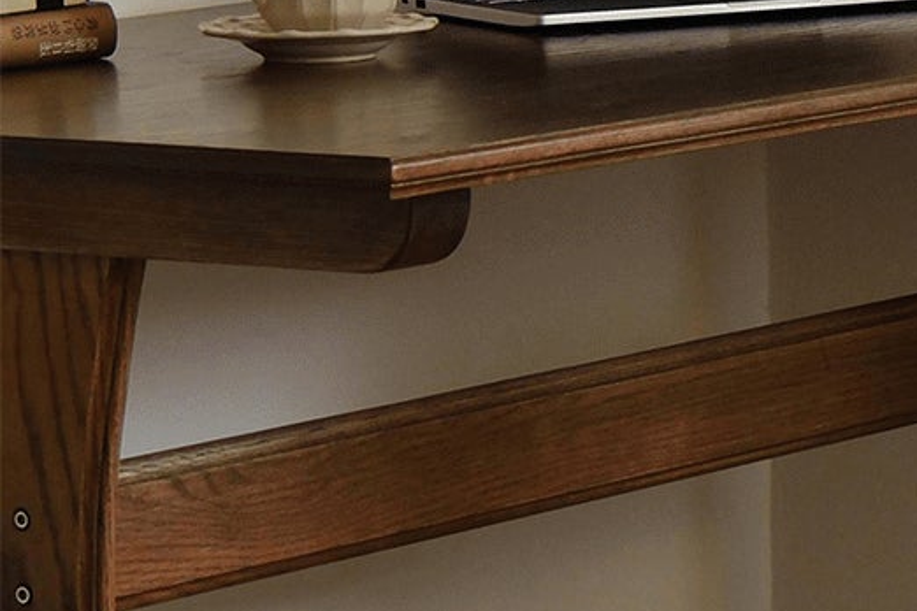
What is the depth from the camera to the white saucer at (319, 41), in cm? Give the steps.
Opposite edges: (201, 32), (439, 26)
Real size across the line of sight ≈ 14.5 cm
Size in pixels = √((439 - 201)² + (32 - 26)²) = 238 px
Focal length ≈ 6990 px
Depth = focal length · real size / size in pixels = 6990 · 14.5 / 238 = 425.9 cm
